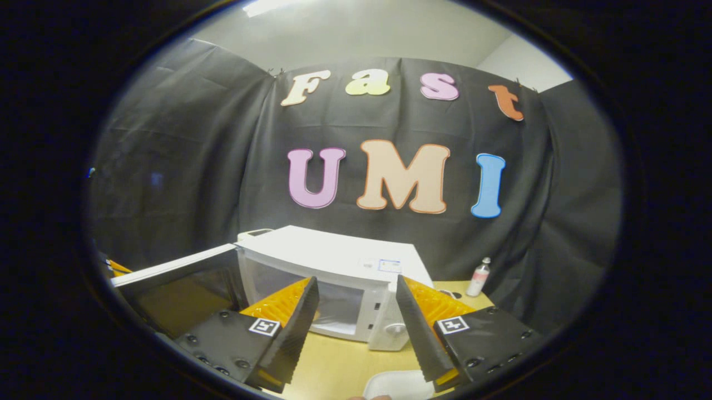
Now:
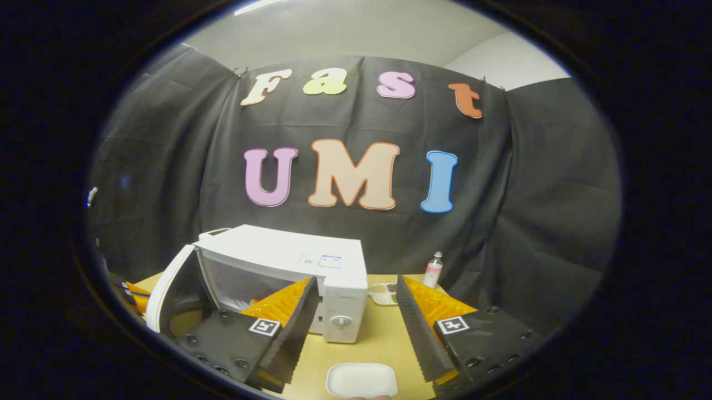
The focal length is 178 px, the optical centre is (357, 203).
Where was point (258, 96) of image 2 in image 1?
[298, 96]
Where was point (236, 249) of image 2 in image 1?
[279, 250]
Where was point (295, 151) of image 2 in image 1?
[342, 152]
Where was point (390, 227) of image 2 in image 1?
[440, 232]
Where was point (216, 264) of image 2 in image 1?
[257, 266]
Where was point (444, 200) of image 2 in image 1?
[493, 205]
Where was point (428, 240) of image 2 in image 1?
[477, 245]
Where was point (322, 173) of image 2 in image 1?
[372, 174]
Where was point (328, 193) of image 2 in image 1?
[378, 195]
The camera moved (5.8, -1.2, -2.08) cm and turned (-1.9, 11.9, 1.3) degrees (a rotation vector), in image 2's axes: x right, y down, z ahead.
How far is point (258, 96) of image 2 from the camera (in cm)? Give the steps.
Match in image 1: (298, 96)
Lens distortion: too large to triangulate
Depth by eye ≈ 72.0 cm
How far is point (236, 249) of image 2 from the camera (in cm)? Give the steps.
Match in image 1: (279, 250)
Lens distortion: too large to triangulate
Depth by eye ≈ 34.4 cm
